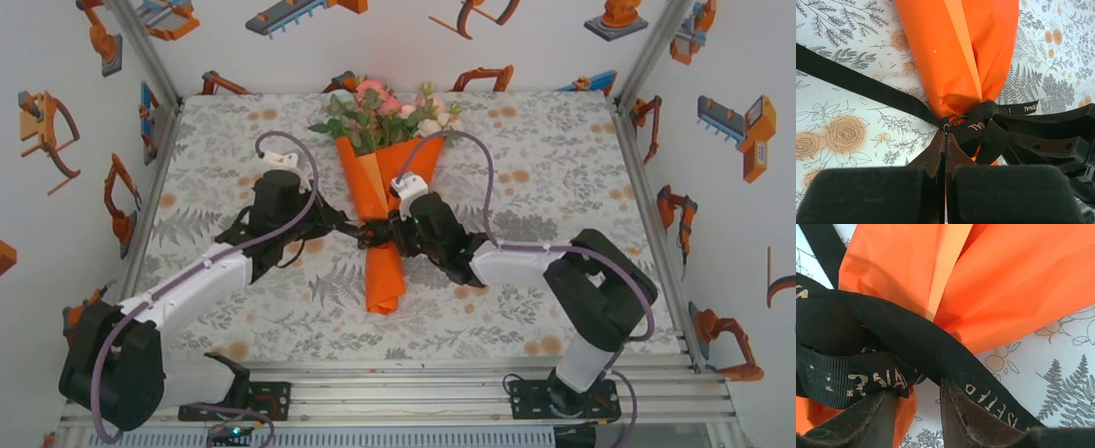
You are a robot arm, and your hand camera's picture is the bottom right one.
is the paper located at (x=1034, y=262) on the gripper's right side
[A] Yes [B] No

[A]

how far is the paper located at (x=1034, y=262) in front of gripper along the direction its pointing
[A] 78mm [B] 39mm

[B]

